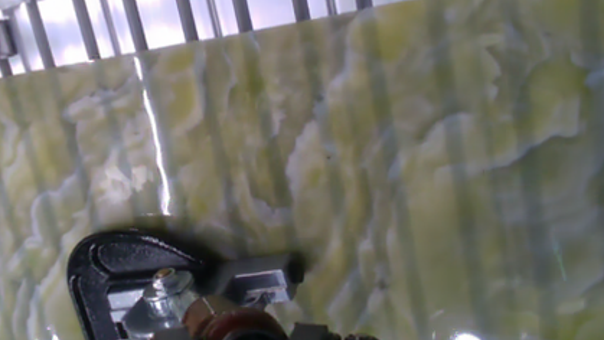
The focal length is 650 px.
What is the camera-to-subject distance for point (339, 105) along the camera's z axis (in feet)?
1.408

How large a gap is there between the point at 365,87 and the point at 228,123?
0.100 meters

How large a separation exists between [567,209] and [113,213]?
0.322 metres

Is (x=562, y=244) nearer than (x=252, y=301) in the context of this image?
Yes

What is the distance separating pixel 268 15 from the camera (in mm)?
423

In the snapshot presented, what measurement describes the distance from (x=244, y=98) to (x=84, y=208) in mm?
168

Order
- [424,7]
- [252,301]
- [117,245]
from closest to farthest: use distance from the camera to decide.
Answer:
[424,7] → [252,301] → [117,245]

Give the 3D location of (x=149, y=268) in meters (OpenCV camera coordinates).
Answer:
(-0.117, 0.075, 0.492)

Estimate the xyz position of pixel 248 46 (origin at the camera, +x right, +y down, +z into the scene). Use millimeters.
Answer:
(-36, -82, 432)

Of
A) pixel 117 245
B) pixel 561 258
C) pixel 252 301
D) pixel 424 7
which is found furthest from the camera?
pixel 117 245

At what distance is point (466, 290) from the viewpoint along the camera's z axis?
44.7 centimetres

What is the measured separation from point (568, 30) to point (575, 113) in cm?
4.8

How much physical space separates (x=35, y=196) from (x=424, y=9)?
1.101 feet

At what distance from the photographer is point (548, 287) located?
43.2 cm

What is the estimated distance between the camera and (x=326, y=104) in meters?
0.431

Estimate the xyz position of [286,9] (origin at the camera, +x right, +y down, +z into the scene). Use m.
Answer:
(-0.010, -0.104, 0.419)

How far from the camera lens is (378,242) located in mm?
452

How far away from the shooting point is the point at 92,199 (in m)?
0.503

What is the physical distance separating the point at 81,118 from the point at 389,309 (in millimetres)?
267

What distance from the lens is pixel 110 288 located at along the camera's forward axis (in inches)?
19.89

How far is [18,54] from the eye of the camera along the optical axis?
48.2 cm

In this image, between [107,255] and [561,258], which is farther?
[107,255]

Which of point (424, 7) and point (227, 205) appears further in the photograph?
point (227, 205)
